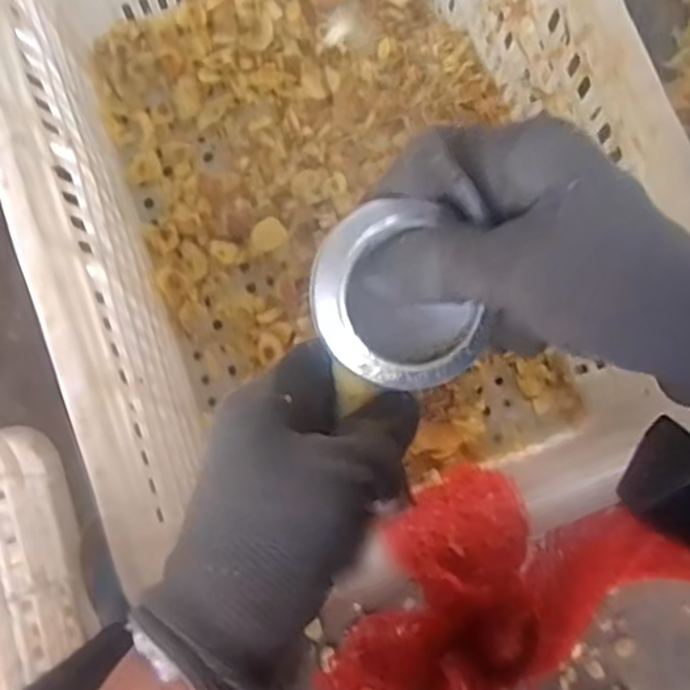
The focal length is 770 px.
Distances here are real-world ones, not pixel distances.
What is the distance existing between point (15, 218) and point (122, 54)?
346 mm

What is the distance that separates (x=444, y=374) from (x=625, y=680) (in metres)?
0.51

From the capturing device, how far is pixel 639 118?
42.2 centimetres

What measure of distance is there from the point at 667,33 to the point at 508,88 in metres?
0.25

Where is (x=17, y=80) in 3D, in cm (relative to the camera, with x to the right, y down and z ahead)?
(-19.5, -15.8, 44.7)

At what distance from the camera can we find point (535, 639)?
431 millimetres

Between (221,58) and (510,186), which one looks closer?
(510,186)

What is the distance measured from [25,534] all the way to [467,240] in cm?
45.7

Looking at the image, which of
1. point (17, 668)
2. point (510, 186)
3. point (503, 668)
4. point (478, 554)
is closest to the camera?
point (510, 186)

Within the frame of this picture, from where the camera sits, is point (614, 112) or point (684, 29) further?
point (684, 29)

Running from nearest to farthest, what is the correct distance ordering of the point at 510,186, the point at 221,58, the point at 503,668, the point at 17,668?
1. the point at 510,186
2. the point at 503,668
3. the point at 17,668
4. the point at 221,58

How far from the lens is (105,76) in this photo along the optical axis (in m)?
0.69

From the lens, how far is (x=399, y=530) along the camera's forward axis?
0.38 metres

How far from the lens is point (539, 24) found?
504 millimetres

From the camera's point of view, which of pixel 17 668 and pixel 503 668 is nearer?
pixel 503 668

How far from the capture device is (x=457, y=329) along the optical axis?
25.8 cm

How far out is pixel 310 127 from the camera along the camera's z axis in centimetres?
67.9

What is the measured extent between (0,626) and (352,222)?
1.264 feet

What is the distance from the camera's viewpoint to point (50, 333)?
39.9 centimetres

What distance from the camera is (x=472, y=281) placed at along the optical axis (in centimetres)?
23.1

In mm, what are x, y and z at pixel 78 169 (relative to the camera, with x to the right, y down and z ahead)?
(-173, -114, 488)

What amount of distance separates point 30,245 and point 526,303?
0.945 ft

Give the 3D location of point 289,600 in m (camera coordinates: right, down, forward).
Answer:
(-0.017, 0.074, 0.229)
